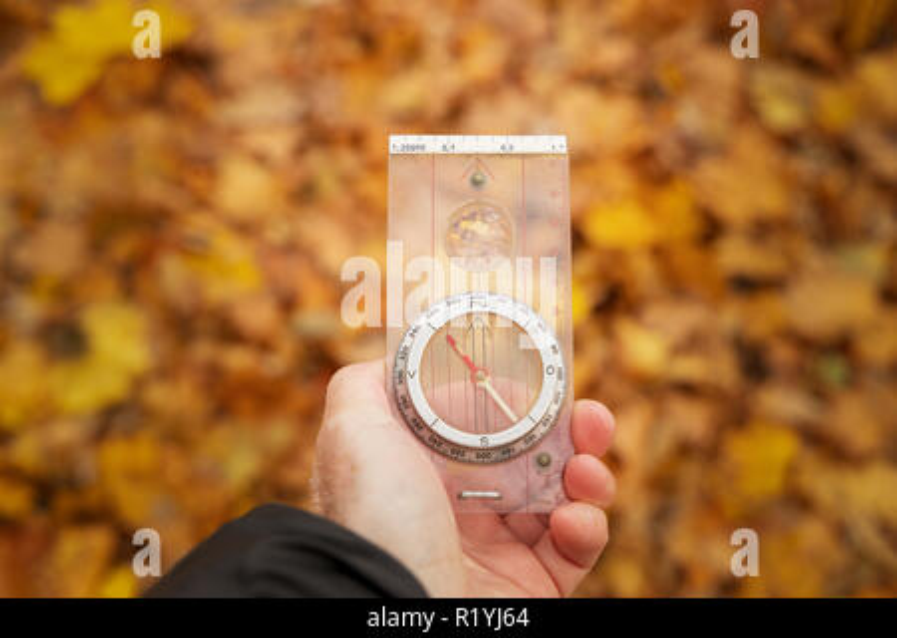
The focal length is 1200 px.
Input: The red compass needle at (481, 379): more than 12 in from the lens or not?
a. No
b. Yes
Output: b
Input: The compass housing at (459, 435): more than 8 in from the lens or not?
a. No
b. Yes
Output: b
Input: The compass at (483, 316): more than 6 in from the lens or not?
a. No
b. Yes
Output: b
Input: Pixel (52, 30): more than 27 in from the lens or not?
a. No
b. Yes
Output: a
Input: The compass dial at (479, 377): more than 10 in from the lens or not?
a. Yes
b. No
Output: a
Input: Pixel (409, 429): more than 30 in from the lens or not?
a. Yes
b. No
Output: b
